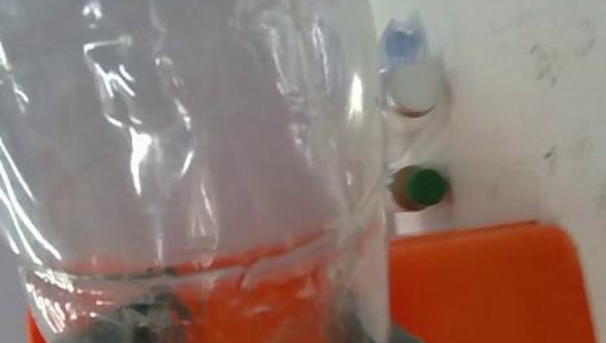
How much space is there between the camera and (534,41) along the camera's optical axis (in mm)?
444

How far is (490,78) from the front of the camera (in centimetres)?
51.0

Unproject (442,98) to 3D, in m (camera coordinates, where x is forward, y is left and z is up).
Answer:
(0.584, -0.138, 0.071)

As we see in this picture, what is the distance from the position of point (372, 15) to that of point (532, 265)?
43.4 cm

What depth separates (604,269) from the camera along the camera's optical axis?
400mm

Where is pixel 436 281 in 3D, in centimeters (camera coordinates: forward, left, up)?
(39.9, -9.3, -7.8)

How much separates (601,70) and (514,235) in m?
0.127

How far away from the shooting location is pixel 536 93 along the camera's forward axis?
450mm

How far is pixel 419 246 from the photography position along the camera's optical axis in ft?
1.365

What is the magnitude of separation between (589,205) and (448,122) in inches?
8.30

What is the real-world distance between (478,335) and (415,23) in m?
0.365

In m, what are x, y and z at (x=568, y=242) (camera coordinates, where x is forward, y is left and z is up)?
(0.428, -0.196, -0.053)

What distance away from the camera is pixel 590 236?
0.410m

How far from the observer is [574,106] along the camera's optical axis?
0.410m

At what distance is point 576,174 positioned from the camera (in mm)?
416

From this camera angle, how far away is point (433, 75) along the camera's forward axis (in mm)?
590
